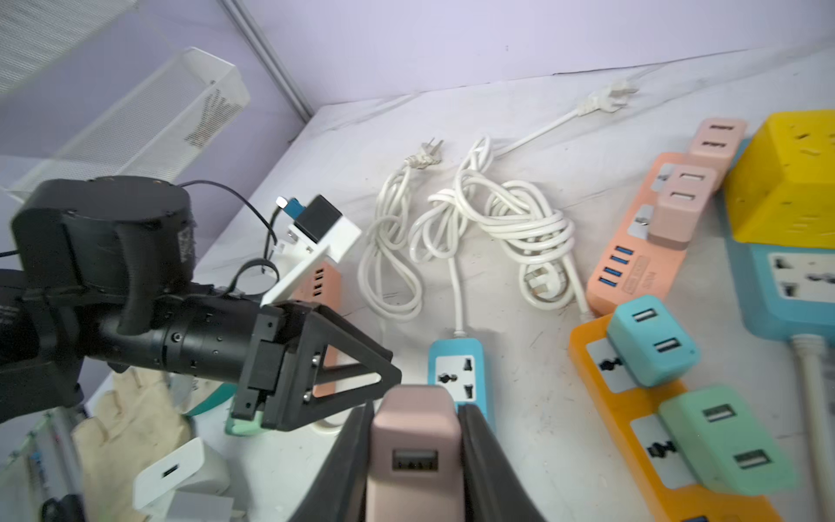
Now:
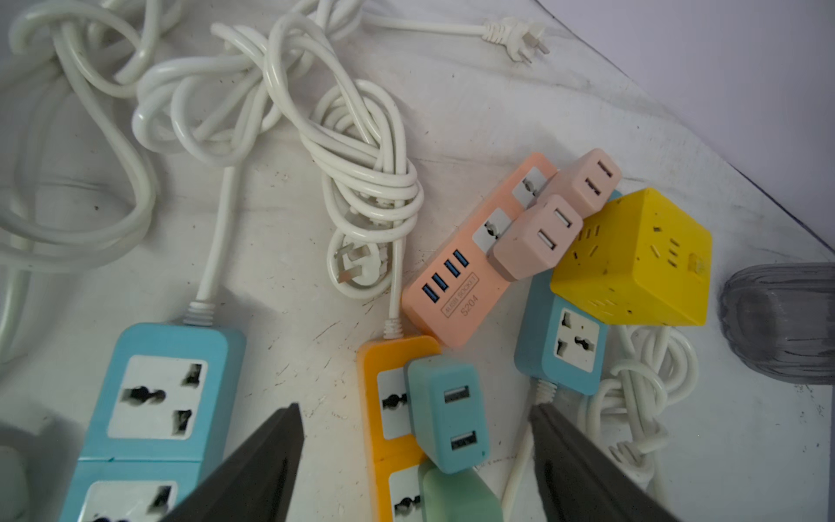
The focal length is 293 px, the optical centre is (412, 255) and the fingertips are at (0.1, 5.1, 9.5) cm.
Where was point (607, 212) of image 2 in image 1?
[747, 154]
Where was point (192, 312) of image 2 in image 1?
[455, 336]
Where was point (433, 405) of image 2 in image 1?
[628, 331]
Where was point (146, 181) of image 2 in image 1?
[417, 279]
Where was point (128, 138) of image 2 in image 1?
[403, 267]
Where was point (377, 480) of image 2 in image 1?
[619, 426]
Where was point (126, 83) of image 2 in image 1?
[399, 241]
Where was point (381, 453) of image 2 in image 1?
[614, 404]
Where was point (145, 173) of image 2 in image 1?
[415, 276]
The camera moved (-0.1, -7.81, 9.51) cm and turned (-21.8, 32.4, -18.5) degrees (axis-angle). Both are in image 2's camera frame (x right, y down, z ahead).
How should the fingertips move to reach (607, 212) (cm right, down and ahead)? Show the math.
Same point in image 1: (747, 154)
Lens distortion: small, but non-square pixels can throw off triangulation
Depth by eye ≈ 19.1 cm
Right of the camera = (x − centre x) × depth / focal length = (607 − 412) × 19.1 / 293 = 12.7 cm
Down from the camera = (y − centre y) × depth / focal length = (212 − 255) × 19.1 / 293 = -2.8 cm
Offset = (right, down, depth) − fingertips = (12.7, -2.8, 19.1) − (0.1, 5.1, 9.5) = (12.6, -7.9, 9.6) cm
Is that point where the fingertips would close? no
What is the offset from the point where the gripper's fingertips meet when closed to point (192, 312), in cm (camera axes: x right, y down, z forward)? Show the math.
Same point in image 1: (455, 336)
Lens distortion: small
Corrected for the turn = (455, 336) rotated by (21.8, -32.4, 18.5) degrees = (272, 205)
Parallax in y = 205 − 312 = -107 px
Pixels from centre = 205 − 255 = -50 px
Depth = (focal length × move down − pixels from centre × move ahead) / parallax = (293 × (-7.81) − (-50) × 9.51) / (-107) = (-2288.33 − (-475.5)) / (-107) = -1812.83 / (-107) = 16.9 cm
Right of the camera ≈ -12.7 cm
Down from the camera ≈ 3.0 cm
Offset = (right, down, depth) − fingertips = (-12.7, 3.0, 16.9) − (0.1, 5.1, 9.5) = (-12.8, -2.1, 7.4) cm
Is that point where the fingertips would close? no
